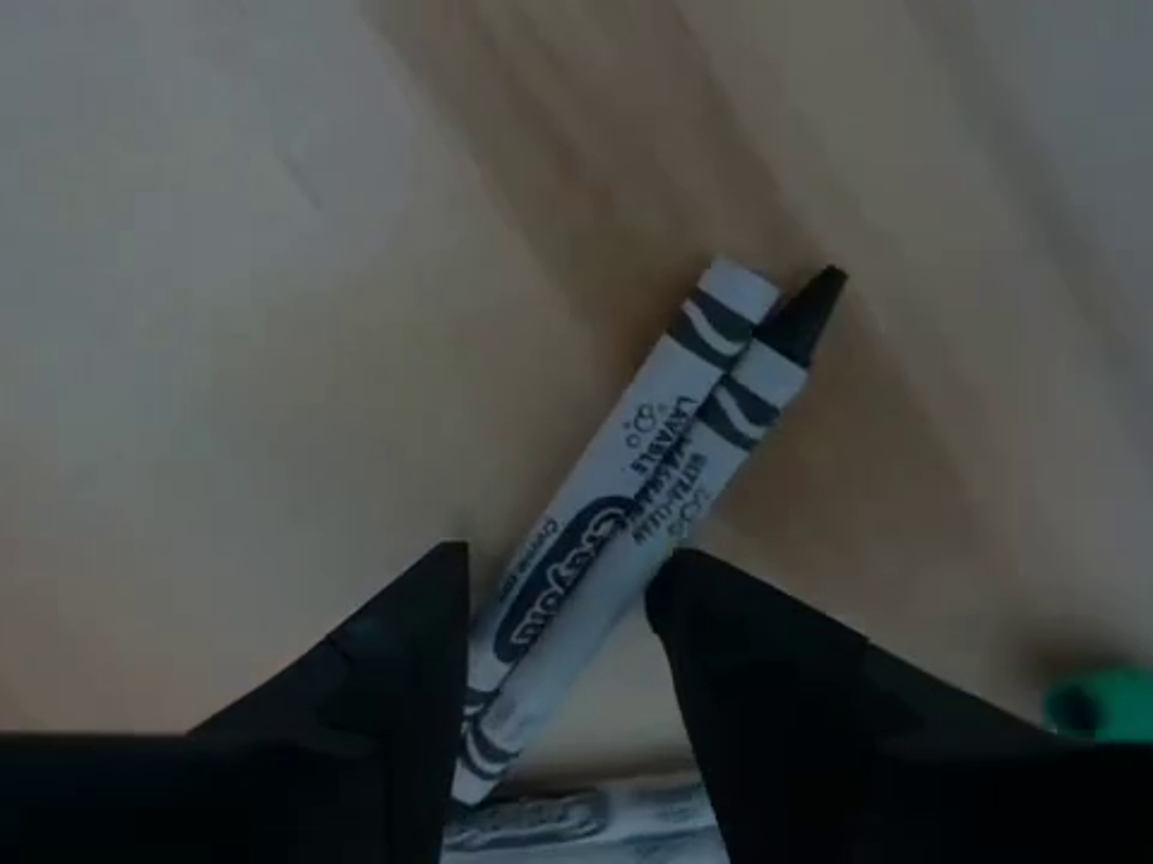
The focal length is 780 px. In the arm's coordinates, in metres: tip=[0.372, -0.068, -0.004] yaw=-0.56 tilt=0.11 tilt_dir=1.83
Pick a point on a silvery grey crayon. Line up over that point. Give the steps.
Silvery grey crayon: pixel (649, 507)
Where the gripper would land: (565, 566)
Offset right in the image: about 0.011 m
Offset up in the image: about 0.011 m
Image right, in the arm's axes = (cos(yaw), sin(yaw)) = (cos(-0.56), sin(-0.56)) = (0.847, -0.531)
Image up, in the arm's axes = (-sin(yaw), cos(yaw)) = (0.531, 0.847)
Move = offset right * image right + offset up * image up = 0.011 * (0.847, -0.531) + 0.011 * (0.531, 0.847) = (0.015, 0.003) m
Target = tip + move = (0.372, -0.068) + (0.015, 0.003) = (0.387, -0.065) m
Distance to move = sqrt(0.015^2 + 0.003^2) = 0.015 m
Lined up to begin with (within 0.02 m)? 0.015 < 0.02, so yes
